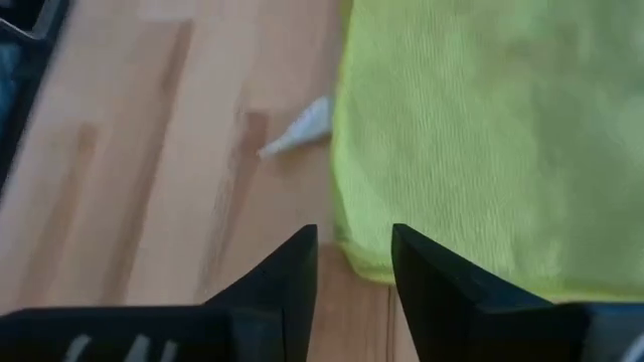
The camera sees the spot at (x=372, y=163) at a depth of 154 mm.
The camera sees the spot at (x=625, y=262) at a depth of 126 mm.
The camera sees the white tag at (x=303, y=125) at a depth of 165 mm.
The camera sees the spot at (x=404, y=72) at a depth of 163 mm.
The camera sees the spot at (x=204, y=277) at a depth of 155 mm.
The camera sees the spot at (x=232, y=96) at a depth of 177 mm.
